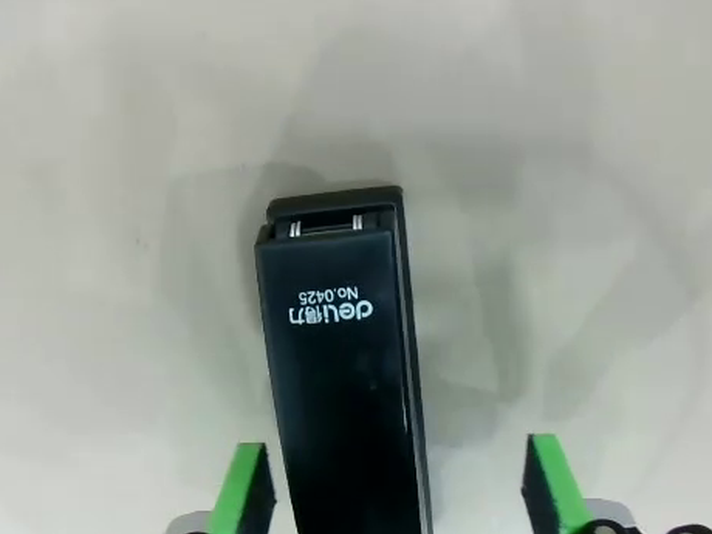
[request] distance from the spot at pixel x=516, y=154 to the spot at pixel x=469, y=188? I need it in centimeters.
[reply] 1.4 cm
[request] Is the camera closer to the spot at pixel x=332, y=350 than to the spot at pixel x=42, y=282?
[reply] yes
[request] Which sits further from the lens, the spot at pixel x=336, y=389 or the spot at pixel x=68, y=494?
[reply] the spot at pixel x=68, y=494
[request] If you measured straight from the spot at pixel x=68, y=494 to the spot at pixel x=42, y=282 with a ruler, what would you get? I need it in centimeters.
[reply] 9.1 cm
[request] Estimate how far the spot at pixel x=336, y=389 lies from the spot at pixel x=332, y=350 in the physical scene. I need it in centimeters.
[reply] 0.8 cm
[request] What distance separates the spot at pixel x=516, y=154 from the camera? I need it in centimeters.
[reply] 13.2 cm
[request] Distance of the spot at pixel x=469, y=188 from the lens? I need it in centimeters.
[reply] 13.6 cm
